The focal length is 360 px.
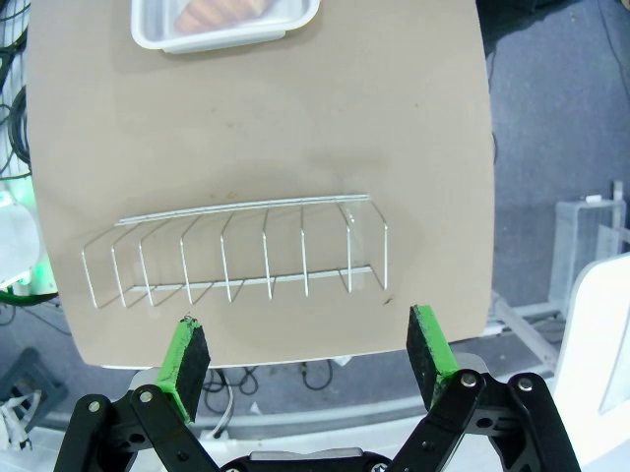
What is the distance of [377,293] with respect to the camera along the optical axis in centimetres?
43.0

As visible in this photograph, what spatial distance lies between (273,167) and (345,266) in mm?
141

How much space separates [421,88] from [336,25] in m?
0.120

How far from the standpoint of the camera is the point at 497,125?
48.74 inches

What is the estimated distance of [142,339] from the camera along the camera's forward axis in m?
0.437

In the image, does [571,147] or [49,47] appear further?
[571,147]

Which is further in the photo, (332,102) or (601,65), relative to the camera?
(601,65)

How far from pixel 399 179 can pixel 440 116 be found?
90mm

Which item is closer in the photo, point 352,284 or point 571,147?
point 352,284

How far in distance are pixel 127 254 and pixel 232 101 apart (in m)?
0.225

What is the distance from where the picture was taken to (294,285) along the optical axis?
1.388ft

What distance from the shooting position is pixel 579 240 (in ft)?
4.411

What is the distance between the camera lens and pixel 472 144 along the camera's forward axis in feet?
1.271

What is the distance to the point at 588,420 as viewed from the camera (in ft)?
1.771

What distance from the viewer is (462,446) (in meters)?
1.265

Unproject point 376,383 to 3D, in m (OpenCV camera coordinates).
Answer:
(0.276, 0.631, 1.512)

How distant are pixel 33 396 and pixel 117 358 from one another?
157.2 centimetres

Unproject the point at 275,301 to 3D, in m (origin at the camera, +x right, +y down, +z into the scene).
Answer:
(-0.048, 0.071, 0.427)

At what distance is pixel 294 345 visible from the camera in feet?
1.457

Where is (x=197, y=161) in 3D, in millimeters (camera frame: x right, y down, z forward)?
(-132, -91, 381)

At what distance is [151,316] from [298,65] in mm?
356
